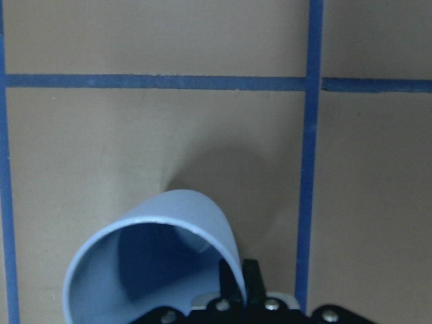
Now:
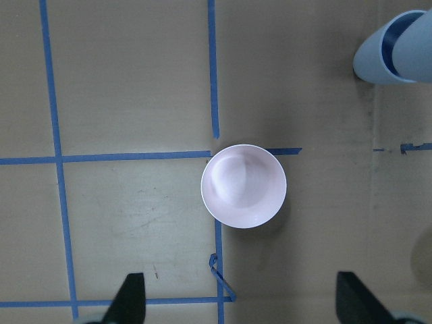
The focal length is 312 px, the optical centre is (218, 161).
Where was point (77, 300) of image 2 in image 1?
out of view
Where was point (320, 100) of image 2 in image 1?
out of view
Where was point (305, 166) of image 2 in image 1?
out of view
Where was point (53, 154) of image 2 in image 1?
out of view
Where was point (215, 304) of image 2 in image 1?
out of view
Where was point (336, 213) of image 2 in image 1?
out of view
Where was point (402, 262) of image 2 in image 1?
out of view
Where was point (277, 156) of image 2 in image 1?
out of view
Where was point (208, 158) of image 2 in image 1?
out of view
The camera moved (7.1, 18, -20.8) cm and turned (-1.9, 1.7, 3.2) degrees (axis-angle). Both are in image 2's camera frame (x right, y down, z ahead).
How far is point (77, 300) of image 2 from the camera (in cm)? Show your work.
Same point in image 1: out of view, so can't triangulate
Depth: about 50.8 cm
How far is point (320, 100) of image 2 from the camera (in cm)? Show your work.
Same point in image 1: out of view, so can't triangulate
Depth: about 46.1 cm
